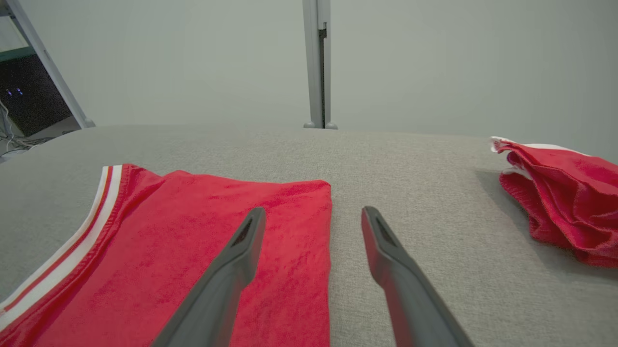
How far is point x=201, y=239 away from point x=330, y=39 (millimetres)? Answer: 638 mm.
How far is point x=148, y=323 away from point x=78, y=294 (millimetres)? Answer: 63 mm.
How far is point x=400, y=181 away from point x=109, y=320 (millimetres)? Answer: 286 mm.
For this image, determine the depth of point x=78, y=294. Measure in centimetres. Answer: 16.1 cm.
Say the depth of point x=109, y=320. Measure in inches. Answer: 5.8 in.
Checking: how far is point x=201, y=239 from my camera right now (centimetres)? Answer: 18.9 cm.
